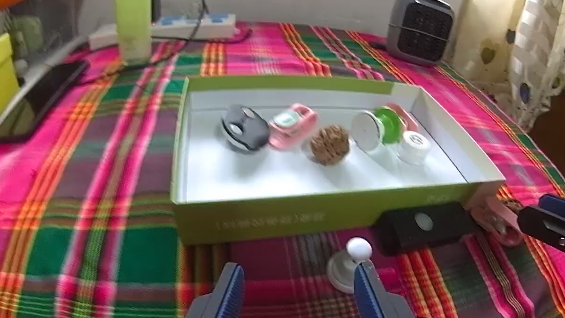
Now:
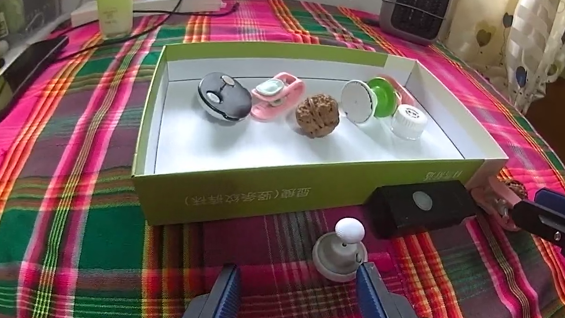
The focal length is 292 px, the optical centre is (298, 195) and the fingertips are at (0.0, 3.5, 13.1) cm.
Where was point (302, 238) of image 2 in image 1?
[317, 256]
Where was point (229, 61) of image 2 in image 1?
[247, 92]
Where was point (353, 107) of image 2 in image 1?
[362, 135]
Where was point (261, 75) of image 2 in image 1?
[277, 105]
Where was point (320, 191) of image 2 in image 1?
[333, 215]
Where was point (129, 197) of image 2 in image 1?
[162, 219]
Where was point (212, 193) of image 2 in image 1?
[240, 217]
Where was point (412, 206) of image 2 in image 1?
[414, 227]
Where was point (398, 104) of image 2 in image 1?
[403, 131]
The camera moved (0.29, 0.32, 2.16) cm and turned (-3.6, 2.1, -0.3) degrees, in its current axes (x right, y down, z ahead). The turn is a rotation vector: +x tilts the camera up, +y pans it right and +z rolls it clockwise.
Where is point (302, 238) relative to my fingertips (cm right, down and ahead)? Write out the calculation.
Match in image 1: (317, 256)
Lens distortion: small
Without the rotation = (317, 256) rotated by (3.6, -2.1, 0.3) degrees = (306, 237)
Shift in x = 306 - 302 = 4 px, too small to triangulate
Depth by eye ≈ 14.7 cm
Right of the camera = (x - centre x) * depth / focal length = (302 - 298) * 14.7 / 292 = 0.2 cm
Down from the camera = (y - centre y) * depth / focal length = (238 - 195) * 14.7 / 292 = 2.2 cm
Offset = (right, down, depth) - fingertips = (0.2, 2.2, 14.7) - (0.0, 3.5, 13.1) = (0.2, -1.3, 1.6) cm
If I closed now, would that point be between the fingertips? no
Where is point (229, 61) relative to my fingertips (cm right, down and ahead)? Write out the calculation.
Match in image 1: (247, 92)
Lens distortion: too large to triangulate
Depth by eye ≈ 21.6 cm
Right of the camera ≈ -5.6 cm
Down from the camera ≈ -11.0 cm
Offset = (right, down, depth) - fingertips = (-5.6, -11.0, 21.6) - (0.0, 3.5, 13.1) = (-5.6, -14.5, 8.5) cm
If I closed now, would that point be between the fingertips? no
